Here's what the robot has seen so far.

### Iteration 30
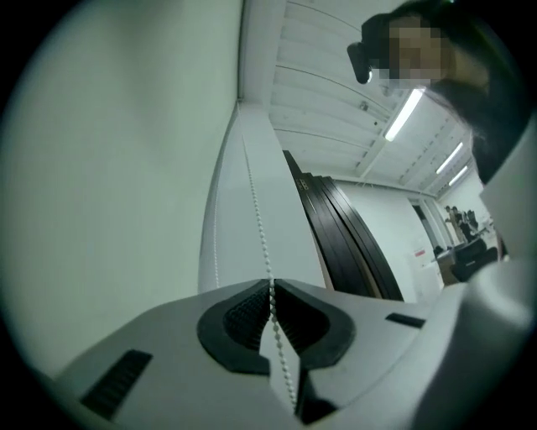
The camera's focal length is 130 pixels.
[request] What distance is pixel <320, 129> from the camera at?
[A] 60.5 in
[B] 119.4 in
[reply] A
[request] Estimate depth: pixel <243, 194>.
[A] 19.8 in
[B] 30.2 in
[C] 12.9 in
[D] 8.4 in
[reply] C
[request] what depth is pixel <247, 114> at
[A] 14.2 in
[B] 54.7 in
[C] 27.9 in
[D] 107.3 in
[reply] C
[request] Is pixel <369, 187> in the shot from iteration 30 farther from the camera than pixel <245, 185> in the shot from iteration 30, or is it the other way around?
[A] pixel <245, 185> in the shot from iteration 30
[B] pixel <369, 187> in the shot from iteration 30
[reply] B
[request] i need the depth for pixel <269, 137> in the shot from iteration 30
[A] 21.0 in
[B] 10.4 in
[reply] A

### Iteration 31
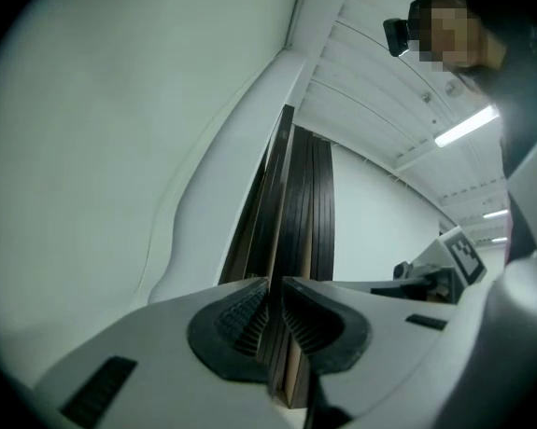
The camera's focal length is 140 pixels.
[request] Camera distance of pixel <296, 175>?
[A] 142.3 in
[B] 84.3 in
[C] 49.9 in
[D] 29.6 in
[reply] D
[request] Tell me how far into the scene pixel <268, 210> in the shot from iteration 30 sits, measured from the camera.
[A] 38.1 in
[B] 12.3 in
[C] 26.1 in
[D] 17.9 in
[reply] B
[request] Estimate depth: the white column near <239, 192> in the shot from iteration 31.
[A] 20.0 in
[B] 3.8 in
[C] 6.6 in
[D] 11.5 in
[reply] A
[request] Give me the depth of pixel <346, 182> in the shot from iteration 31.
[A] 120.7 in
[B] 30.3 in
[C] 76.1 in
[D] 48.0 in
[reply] C
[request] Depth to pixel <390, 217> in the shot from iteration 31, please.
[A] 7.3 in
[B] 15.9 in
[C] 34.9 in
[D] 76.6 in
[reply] D
